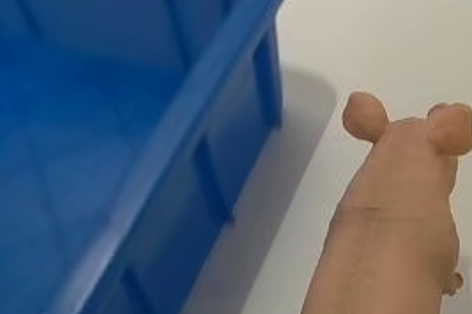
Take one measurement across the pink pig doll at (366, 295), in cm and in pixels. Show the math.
Actual size ≈ 2.7 cm
Edge pixels: (312, 282), (439, 313)
Size in the image = sqrt((439 - 312)^2 + (313 - 282)^2) = 131 px
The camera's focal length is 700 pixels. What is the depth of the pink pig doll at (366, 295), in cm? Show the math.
Depth = focal length * actual size / size in the image = 700 * 2.7 / 131 = 14.4 cm
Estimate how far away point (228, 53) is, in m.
0.197
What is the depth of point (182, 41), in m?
0.274
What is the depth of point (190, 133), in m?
0.182
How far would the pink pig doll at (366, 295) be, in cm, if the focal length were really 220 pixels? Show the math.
Depth = focal length * actual size / size in the image = 220 * 2.7 / 131 = 4.5 cm
